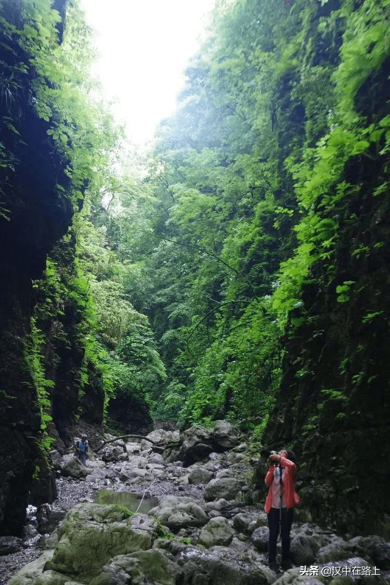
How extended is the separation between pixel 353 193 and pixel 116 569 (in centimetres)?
661

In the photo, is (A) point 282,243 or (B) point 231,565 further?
(A) point 282,243

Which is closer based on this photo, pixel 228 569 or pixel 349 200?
pixel 228 569

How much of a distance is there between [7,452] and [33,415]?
0.96 metres

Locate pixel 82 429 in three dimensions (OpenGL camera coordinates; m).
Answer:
(-4.15, -5.08, -15.47)

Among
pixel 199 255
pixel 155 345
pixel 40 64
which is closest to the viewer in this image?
pixel 40 64

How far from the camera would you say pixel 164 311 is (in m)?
28.8

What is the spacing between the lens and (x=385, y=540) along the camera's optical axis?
5031mm

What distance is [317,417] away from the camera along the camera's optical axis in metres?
6.73

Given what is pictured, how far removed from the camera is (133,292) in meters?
29.0

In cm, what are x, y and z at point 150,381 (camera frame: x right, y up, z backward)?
(-254, -502, -2361)

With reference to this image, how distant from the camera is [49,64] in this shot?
8.32m

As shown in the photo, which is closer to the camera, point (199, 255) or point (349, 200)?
point (349, 200)

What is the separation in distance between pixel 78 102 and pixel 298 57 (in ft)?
27.4

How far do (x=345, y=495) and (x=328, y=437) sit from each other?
864 mm

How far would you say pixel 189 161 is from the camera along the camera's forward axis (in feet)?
81.9

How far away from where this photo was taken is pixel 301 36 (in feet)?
43.6

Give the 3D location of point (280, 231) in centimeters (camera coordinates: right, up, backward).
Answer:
(334, 240, -1631)

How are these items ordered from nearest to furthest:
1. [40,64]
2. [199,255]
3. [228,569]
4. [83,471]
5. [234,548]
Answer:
1. [228,569]
2. [234,548]
3. [40,64]
4. [83,471]
5. [199,255]

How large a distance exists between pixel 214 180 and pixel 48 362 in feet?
44.4

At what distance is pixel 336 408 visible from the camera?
6.40m

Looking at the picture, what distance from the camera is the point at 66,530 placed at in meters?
5.24

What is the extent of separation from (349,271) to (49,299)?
8546 millimetres
